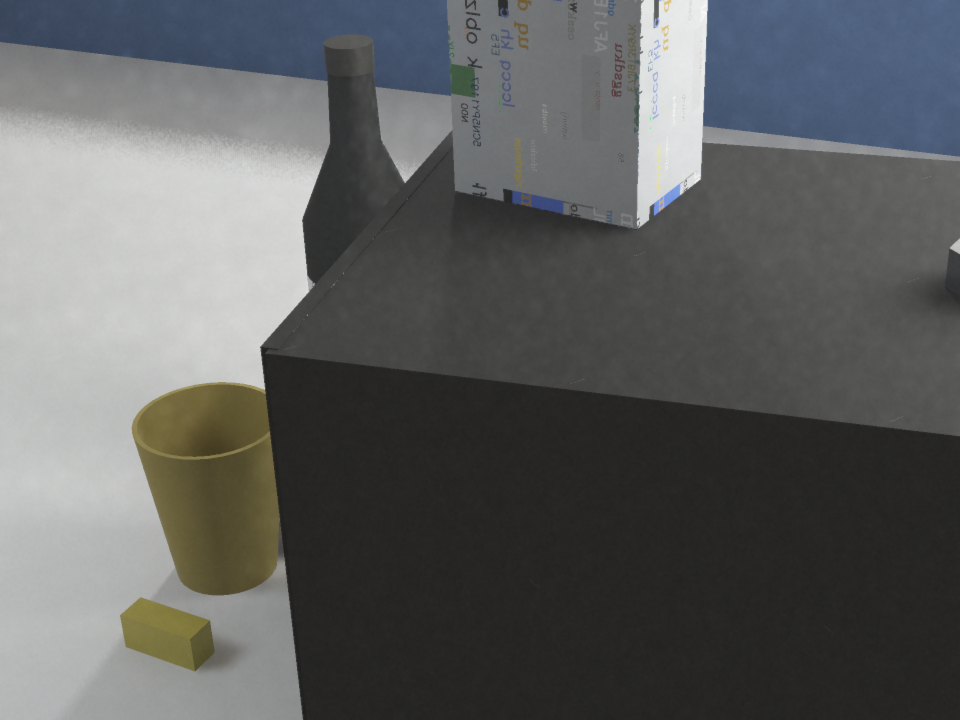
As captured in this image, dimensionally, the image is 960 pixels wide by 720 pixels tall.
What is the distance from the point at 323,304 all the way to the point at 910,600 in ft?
0.816

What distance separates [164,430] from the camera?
3.118 feet

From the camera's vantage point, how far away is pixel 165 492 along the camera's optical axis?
905 millimetres

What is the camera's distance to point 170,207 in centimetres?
149.1

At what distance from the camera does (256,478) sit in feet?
2.975

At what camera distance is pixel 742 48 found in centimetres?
158.4

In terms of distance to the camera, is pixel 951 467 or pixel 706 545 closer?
pixel 951 467

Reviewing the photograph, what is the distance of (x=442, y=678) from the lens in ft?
2.053

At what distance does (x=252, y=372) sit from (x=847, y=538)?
0.725 metres

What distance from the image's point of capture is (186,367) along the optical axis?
1204 mm

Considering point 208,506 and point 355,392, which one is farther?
point 208,506

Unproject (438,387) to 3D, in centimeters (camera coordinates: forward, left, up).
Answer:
(55.9, 1.5, -1.0)

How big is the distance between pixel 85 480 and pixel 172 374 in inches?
6.01

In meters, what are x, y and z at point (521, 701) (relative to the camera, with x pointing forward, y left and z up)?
(0.619, -0.017, -0.138)

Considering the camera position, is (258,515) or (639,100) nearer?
(639,100)

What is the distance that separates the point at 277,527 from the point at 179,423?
0.089m

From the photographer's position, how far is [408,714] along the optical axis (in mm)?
641
